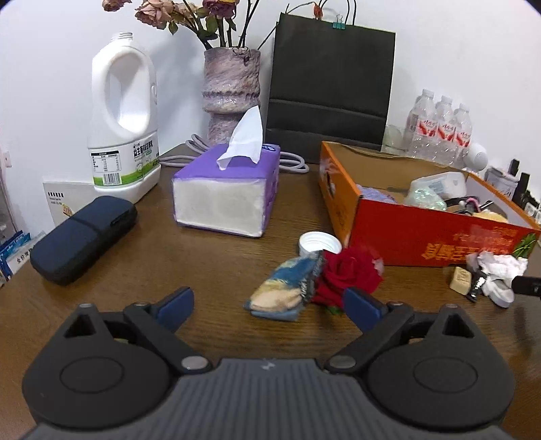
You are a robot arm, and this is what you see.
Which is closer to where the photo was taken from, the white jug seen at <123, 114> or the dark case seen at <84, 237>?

dark case

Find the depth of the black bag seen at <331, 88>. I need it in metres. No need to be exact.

0.44

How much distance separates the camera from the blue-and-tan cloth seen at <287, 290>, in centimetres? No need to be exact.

17

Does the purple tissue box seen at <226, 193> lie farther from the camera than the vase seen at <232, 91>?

No

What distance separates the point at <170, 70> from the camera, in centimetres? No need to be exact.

55

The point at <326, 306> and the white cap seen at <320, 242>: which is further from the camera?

white cap seen at <320, 242>

